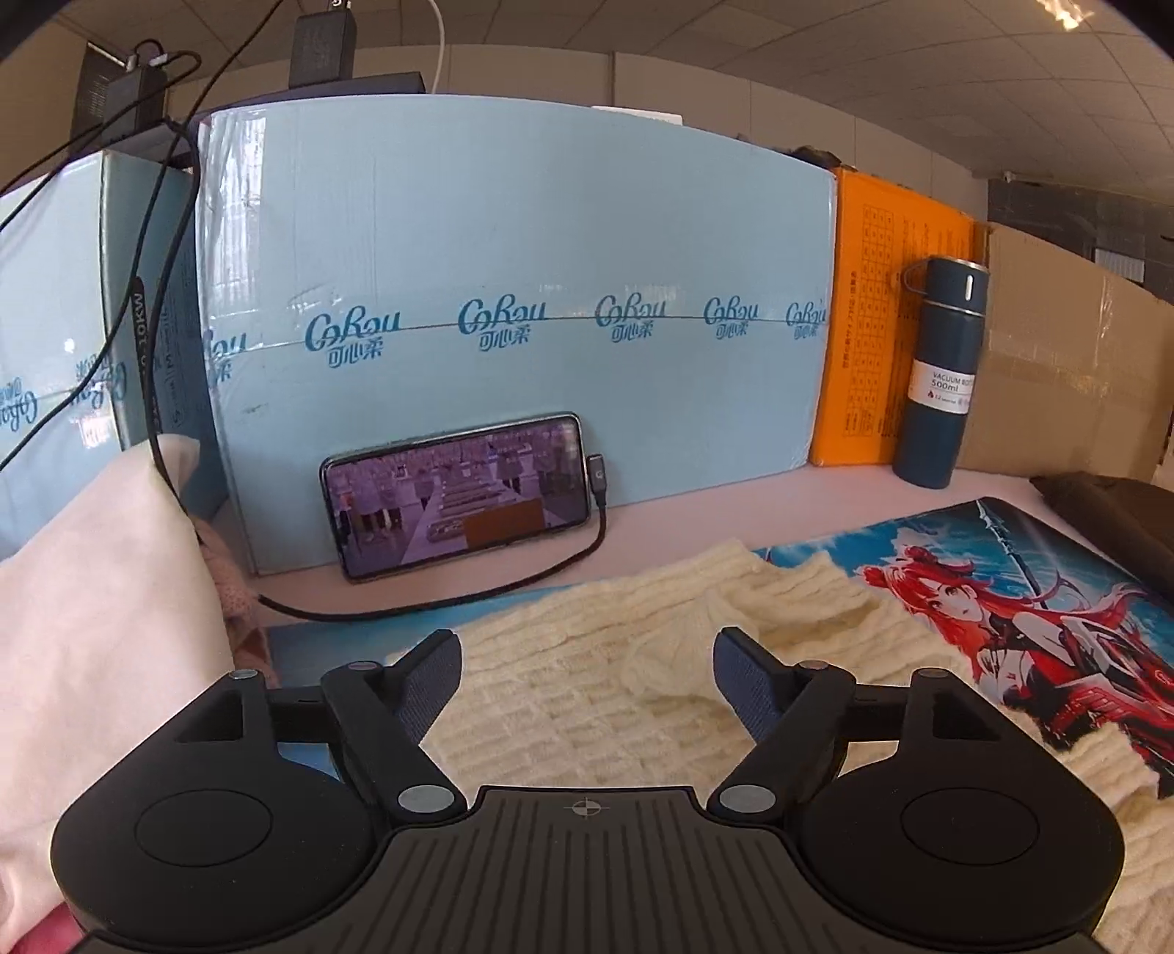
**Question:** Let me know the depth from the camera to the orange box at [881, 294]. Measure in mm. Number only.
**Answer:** 432

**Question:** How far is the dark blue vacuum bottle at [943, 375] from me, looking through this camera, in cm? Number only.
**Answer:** 41.2

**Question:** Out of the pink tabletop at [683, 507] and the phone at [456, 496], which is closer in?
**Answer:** phone

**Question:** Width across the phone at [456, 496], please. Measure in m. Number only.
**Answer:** 0.073

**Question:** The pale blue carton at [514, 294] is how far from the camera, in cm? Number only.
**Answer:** 29.8

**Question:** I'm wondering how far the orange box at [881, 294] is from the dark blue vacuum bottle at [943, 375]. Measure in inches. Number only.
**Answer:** 3.7

